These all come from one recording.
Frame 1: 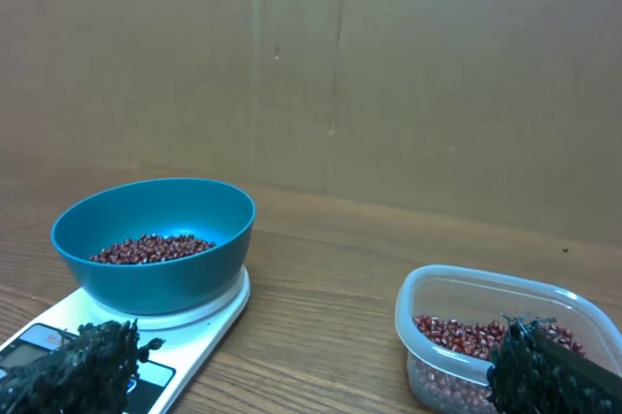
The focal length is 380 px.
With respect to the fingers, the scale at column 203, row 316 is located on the left.
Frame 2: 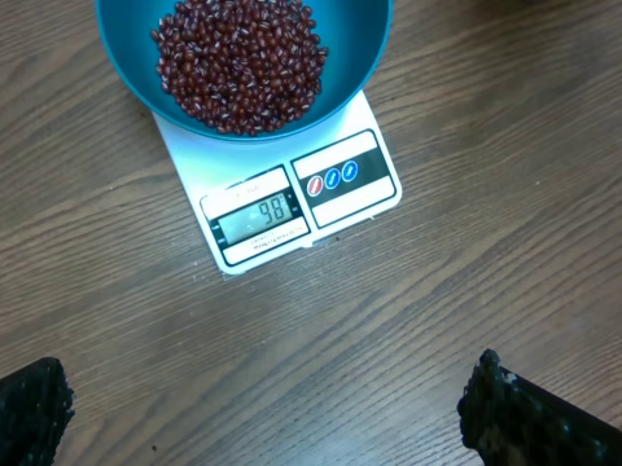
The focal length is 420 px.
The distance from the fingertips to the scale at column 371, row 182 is 249 mm.
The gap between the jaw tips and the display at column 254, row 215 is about 225 mm.
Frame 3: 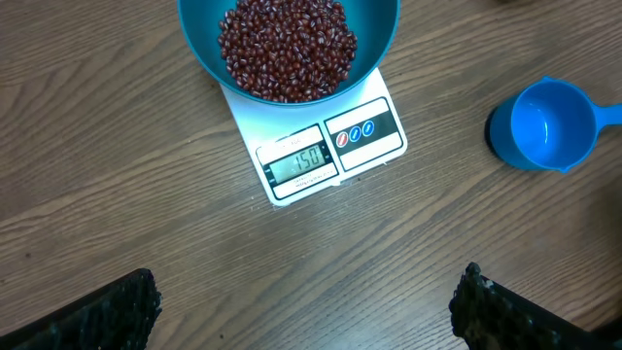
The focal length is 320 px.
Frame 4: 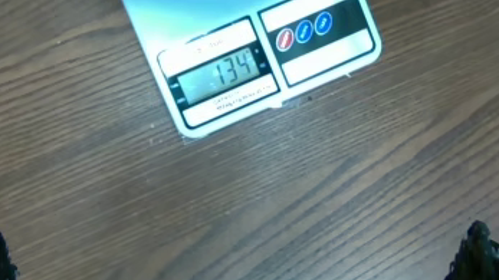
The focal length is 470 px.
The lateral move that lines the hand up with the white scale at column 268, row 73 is 19 mm to the right.
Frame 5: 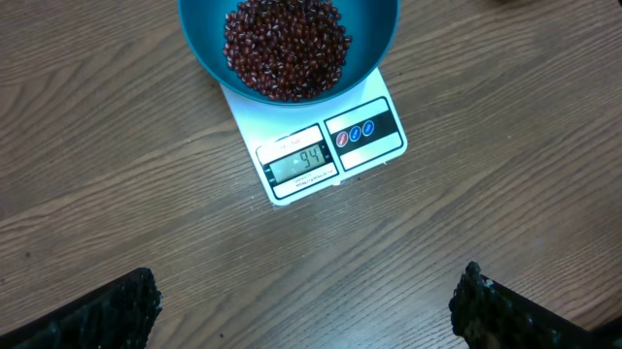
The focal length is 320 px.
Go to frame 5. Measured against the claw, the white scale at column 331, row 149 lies right.
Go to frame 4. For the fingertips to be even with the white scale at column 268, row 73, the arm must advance 221 mm.
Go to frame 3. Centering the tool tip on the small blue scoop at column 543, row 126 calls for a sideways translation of 258 mm to the right.
